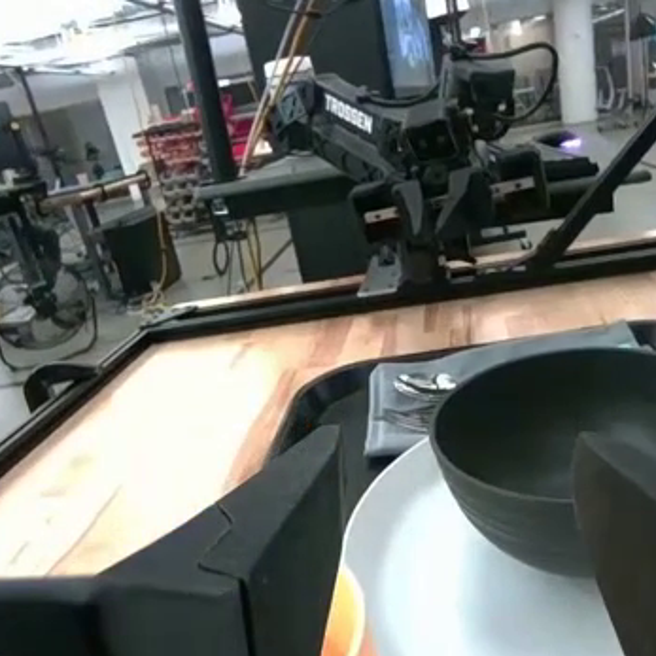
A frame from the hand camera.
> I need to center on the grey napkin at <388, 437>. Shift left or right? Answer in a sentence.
Aligning the TCP with the grey napkin at <388, 437> requires a shift to the left.
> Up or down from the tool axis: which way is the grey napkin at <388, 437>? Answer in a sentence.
In gripper coordinates, pointing straight at the grey napkin at <388, 437> requires the gripper to move down.
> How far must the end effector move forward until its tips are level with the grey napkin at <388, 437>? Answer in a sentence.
The fingertips would come level with the grey napkin at <388, 437> after a forward move of 0.286 metres.
